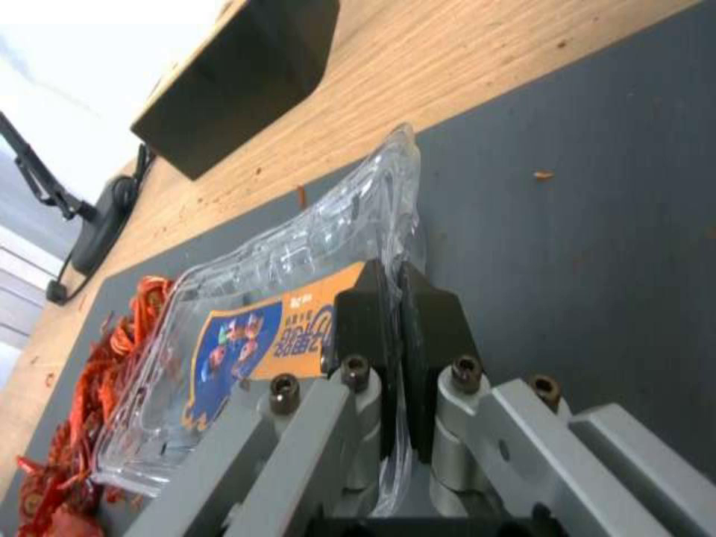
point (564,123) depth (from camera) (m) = 0.16
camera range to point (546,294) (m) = 0.14
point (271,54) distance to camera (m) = 0.30
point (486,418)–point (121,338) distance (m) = 0.34
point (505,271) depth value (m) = 0.15
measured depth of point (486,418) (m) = 0.08
